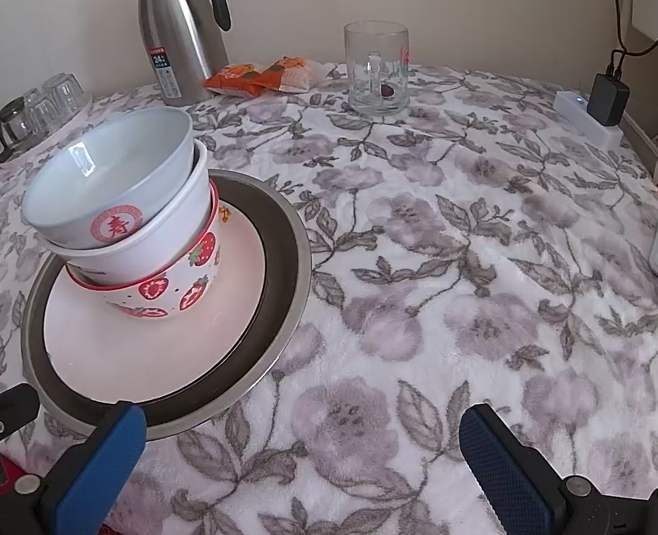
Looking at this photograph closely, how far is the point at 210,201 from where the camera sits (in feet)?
0.736

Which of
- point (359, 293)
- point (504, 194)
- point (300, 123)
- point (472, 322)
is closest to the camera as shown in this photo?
point (472, 322)

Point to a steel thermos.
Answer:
(176, 34)

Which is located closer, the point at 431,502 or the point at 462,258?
the point at 431,502

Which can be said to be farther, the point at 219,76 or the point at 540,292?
the point at 219,76

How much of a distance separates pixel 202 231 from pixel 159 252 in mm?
34

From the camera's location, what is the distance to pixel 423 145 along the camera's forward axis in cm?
39.9

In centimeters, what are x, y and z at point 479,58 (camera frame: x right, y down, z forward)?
(27.3, -37.4, 56.0)

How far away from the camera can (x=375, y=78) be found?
1.379 feet

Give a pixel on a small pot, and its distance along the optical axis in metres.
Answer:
(13, 129), 0.564 metres

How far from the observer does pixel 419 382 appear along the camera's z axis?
0.791 feet

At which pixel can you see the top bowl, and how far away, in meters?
(115,181), 0.214 meters

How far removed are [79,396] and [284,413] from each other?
0.136 meters

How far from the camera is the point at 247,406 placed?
0.240 m

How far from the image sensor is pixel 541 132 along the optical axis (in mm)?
426

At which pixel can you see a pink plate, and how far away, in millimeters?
(146,352), 230 millimeters

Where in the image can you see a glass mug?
[375, 67]

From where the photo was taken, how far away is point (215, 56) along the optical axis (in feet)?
1.735

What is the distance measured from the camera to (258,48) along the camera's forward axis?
0.614 m

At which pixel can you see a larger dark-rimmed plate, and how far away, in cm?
[287,242], 25.6 cm

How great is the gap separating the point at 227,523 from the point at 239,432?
6.3cm

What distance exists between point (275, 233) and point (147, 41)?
47.5cm

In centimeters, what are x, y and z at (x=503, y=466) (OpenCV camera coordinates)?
(4.5, 4.8, 7.7)
